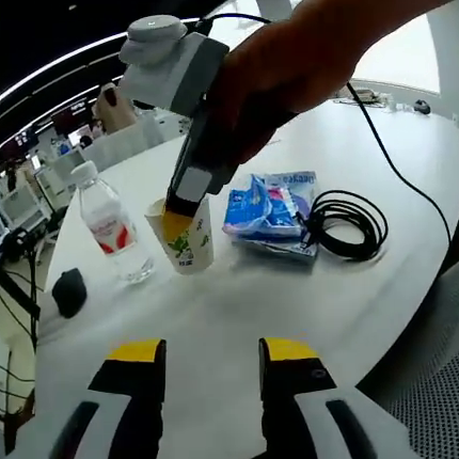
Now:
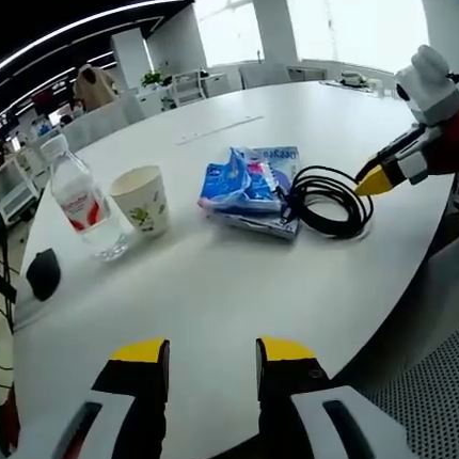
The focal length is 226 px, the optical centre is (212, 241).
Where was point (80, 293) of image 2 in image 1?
[107, 312]
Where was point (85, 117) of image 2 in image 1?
[106, 139]
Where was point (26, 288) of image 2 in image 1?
[51, 306]
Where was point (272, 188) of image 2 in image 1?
[292, 213]
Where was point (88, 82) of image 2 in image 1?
[108, 104]
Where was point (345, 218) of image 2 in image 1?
[361, 240]
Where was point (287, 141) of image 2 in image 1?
[305, 165]
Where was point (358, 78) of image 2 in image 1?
[370, 94]
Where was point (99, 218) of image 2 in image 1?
[128, 242]
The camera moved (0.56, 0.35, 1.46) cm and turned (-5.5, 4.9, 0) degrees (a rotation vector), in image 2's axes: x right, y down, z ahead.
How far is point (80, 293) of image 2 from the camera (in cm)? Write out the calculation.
Same point in image 1: (107, 312)
Lens distortion: too large to triangulate
Estimated depth ≈ 25.5 cm
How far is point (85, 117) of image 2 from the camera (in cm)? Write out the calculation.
Same point in image 1: (106, 139)
Lens distortion: too large to triangulate
Estimated depth ≈ 90.6 cm
